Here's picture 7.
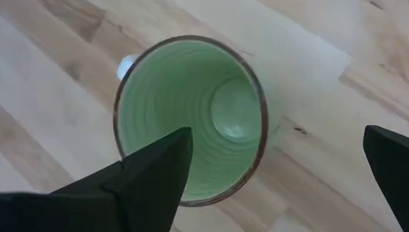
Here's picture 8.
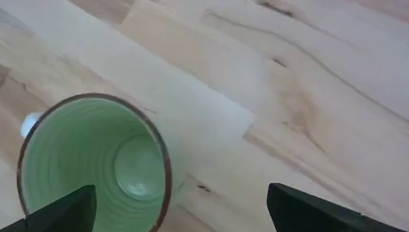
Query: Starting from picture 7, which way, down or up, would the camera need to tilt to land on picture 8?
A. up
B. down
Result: A
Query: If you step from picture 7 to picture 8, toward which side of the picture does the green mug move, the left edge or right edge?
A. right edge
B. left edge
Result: B
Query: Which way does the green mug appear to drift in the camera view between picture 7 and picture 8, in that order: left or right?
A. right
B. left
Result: B
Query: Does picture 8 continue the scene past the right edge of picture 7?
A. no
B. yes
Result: B
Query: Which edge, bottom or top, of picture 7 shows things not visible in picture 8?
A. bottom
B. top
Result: A
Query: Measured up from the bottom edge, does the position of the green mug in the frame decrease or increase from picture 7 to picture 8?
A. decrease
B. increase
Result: A
